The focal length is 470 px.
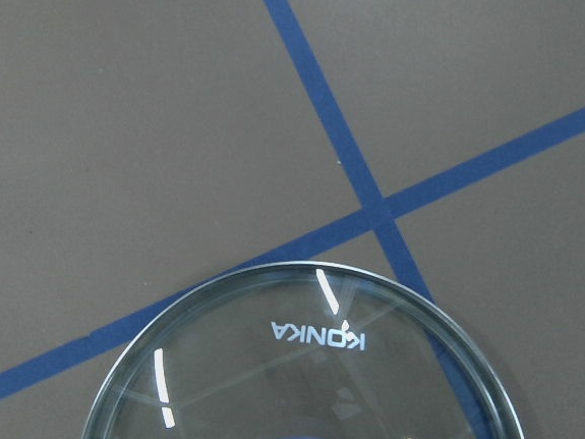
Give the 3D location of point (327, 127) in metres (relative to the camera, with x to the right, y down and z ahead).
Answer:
(0.015, -0.041, 0.211)

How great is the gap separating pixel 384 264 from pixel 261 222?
5.5 cm

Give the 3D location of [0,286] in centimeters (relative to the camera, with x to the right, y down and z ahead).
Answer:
(-12.5, 2.9, 20.2)

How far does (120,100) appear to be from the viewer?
8.43 inches

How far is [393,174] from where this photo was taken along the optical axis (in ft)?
0.682

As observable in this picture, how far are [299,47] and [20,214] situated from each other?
144mm

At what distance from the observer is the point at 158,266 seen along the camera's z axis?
20.2 centimetres

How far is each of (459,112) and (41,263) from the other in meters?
0.195

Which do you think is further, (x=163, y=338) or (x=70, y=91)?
(x=70, y=91)

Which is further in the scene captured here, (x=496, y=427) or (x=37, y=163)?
(x=37, y=163)

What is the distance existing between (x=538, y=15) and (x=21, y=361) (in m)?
0.275

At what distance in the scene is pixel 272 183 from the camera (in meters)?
0.207

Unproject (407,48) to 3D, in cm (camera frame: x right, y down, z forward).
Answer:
(5.2, -7.8, 21.7)

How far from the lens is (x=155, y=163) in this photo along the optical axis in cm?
20.9

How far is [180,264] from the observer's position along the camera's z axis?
202mm

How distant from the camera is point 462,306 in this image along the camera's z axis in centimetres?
19.9

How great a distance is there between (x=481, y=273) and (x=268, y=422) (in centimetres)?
10.8

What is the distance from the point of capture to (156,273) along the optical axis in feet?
0.662

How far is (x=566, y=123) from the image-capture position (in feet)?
0.691

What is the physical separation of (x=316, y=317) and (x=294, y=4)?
5.61 inches

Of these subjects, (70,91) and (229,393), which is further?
(70,91)
